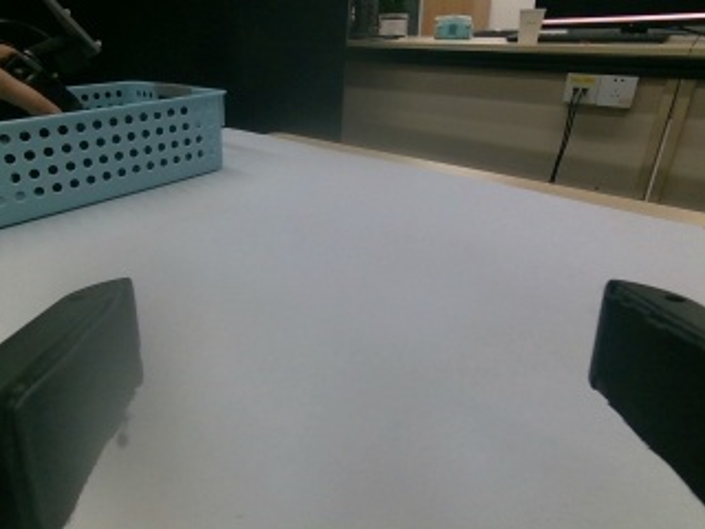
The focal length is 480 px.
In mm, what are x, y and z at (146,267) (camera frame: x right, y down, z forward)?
(-142, 2, 322)

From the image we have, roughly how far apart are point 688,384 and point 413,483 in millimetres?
121

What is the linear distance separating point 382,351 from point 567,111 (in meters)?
1.391

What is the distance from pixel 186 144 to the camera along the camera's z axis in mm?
481

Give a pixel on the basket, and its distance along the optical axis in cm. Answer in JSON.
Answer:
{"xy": [73, 144], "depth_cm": 39.3}

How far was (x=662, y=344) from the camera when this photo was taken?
0.080m

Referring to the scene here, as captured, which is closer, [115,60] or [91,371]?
[91,371]

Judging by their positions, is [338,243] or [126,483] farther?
[338,243]

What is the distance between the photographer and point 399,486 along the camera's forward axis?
0.175 m

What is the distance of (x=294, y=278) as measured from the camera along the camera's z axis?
0.310m

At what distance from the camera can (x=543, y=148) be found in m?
1.479

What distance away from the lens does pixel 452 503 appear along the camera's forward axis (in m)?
0.169

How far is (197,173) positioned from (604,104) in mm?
1229

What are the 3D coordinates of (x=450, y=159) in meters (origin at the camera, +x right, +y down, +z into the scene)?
(0.333, -0.359, 1.669)

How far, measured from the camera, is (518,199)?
0.438 metres

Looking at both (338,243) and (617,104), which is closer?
(338,243)

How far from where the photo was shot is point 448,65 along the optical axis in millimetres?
1542

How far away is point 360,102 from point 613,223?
1515 millimetres
